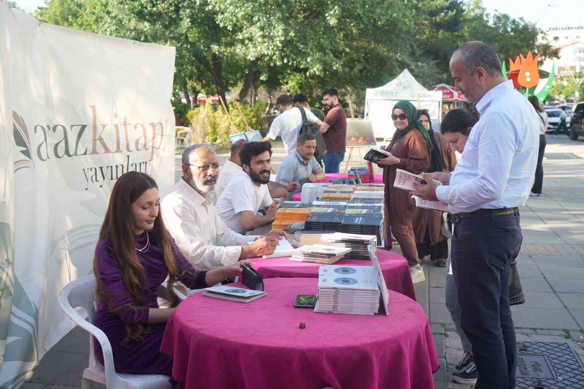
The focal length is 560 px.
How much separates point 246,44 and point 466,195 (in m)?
23.3

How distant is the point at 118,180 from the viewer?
3.00 m

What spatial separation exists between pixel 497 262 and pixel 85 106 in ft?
10.4

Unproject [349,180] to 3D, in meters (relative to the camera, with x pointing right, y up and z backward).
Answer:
(0.68, 0.17, -6.59)

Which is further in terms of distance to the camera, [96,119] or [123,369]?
[96,119]

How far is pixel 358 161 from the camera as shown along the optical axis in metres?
18.7

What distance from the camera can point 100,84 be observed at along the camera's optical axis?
446cm

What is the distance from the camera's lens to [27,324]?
3588mm

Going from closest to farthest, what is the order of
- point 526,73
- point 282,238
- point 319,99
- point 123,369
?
point 123,369 → point 282,238 → point 526,73 → point 319,99

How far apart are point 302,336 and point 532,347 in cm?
265

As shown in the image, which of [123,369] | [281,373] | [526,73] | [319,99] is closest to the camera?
[281,373]

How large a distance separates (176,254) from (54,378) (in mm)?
1338

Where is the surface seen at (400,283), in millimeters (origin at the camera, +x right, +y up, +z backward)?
(692, -568, -3572)

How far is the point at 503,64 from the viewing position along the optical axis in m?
22.1

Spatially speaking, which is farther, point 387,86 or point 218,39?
point 218,39

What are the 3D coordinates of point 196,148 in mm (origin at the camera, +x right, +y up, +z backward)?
(-713, 341, -4160)

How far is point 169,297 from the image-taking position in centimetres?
335

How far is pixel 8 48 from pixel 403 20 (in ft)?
80.2

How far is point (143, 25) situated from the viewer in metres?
24.2

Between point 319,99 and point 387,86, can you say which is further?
point 319,99

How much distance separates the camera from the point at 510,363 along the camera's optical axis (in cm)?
313

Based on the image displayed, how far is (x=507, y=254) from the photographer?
2842mm

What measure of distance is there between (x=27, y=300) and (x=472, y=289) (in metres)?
2.74
